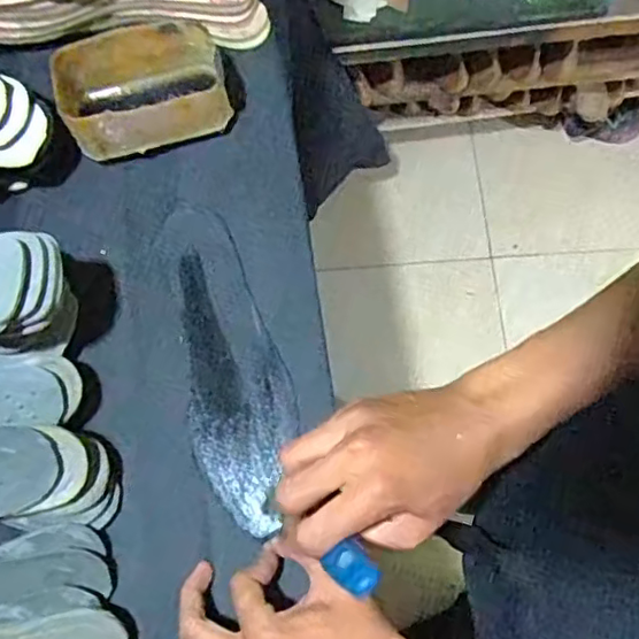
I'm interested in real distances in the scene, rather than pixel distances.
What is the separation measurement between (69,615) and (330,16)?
2.617 feet

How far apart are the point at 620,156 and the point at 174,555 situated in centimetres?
149.4

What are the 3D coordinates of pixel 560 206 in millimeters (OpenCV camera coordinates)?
(553, -260, 1566)

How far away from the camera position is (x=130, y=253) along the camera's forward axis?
536 mm

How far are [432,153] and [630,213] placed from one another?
0.497m

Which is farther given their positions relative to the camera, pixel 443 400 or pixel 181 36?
pixel 181 36

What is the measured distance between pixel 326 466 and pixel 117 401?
19.7 cm

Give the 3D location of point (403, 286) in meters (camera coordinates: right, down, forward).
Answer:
(0.188, -0.073, 1.514)

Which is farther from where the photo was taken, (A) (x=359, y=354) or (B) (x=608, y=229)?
(A) (x=359, y=354)

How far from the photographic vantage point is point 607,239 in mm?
1567

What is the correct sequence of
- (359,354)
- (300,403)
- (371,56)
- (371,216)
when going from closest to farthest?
(300,403)
(371,56)
(371,216)
(359,354)

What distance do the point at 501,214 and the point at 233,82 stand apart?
1086mm

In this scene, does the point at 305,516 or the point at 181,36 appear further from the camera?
the point at 181,36

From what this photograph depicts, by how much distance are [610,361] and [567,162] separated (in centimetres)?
135.2

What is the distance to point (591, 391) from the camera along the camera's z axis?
0.372m

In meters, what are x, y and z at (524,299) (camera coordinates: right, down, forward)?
(0.450, -0.044, 1.496)

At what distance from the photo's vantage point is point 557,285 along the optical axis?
1522 mm

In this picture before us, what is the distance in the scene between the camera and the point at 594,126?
156.6 cm

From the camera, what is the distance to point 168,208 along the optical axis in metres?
0.546

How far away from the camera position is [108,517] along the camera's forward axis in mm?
469

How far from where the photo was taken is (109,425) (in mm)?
492

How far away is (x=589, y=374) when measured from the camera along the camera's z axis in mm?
372

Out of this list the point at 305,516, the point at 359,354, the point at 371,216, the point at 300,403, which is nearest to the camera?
the point at 305,516
